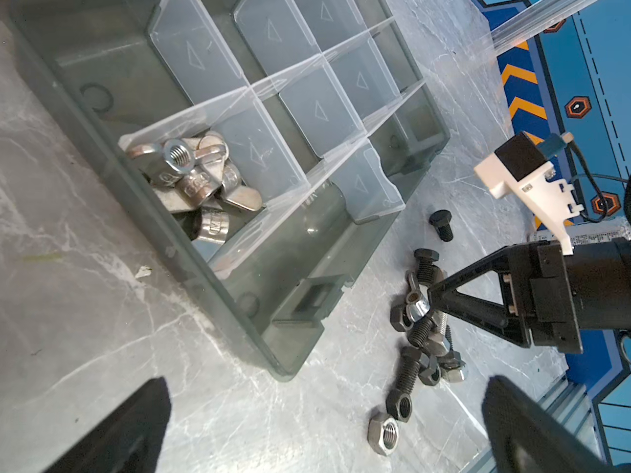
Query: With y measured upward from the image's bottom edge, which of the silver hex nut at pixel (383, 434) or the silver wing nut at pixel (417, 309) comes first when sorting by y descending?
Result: The silver wing nut.
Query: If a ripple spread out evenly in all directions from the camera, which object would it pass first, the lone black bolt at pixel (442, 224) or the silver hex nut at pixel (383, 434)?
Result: The silver hex nut.
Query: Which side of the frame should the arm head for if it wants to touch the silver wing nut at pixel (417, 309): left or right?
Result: Right.
